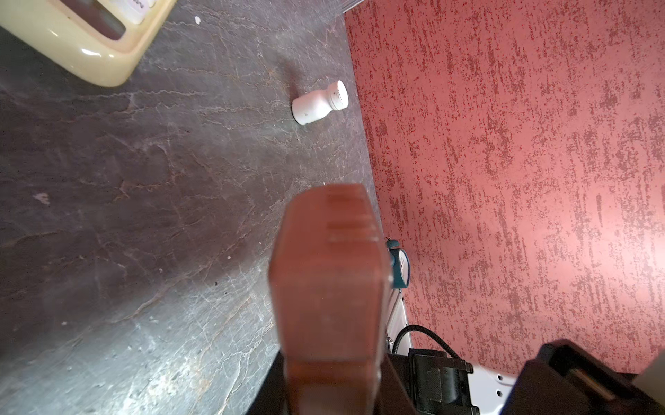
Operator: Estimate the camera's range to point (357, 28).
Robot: 64.5 centimetres.
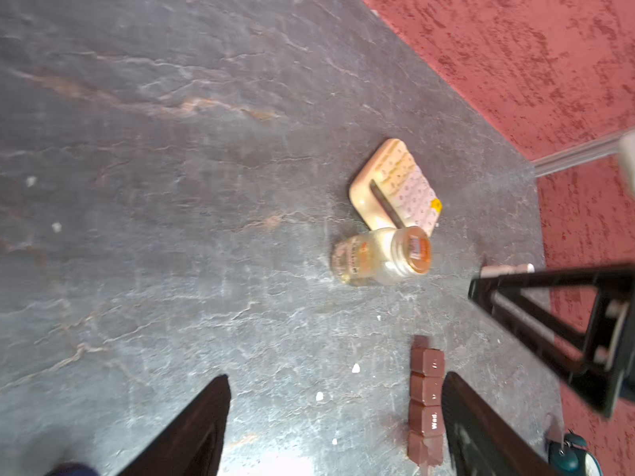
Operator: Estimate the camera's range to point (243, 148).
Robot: 25.6 centimetres.
